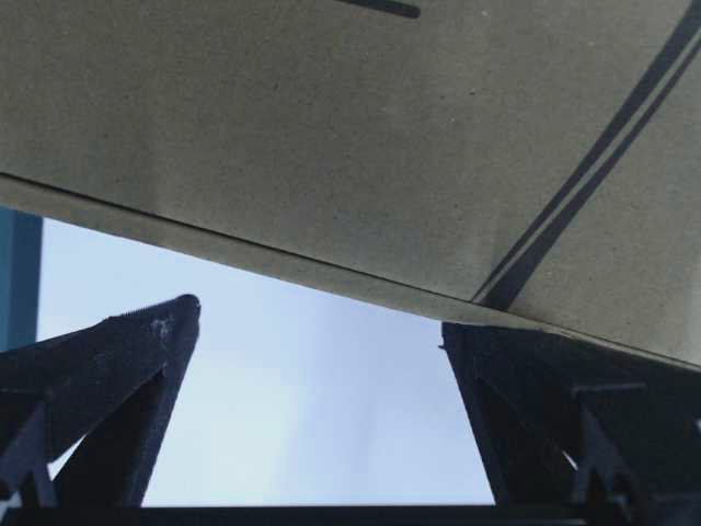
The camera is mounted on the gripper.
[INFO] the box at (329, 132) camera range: 0.13 m
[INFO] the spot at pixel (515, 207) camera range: 0.13 m
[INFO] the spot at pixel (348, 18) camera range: 0.12 m
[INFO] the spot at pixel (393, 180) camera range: 0.13 m
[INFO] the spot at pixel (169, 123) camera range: 0.13 m
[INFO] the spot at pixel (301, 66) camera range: 0.12 m
